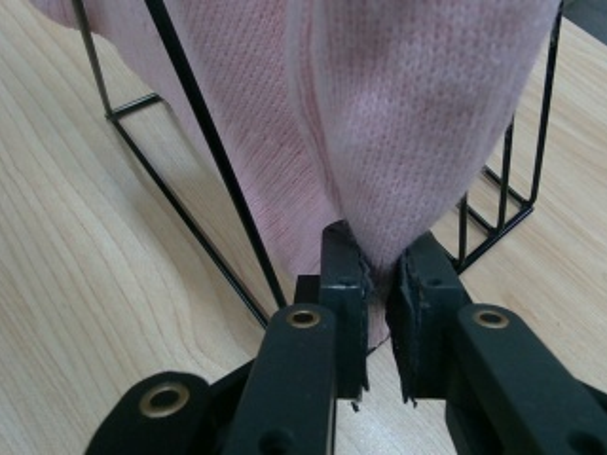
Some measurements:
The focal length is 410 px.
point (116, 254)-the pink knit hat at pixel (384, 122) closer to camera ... pink knit hat at pixel (384, 122)
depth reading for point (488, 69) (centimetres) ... 6
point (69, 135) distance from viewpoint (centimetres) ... 24
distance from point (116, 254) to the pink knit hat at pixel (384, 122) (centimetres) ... 17
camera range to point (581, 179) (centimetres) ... 24
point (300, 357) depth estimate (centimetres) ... 6
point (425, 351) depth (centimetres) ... 8
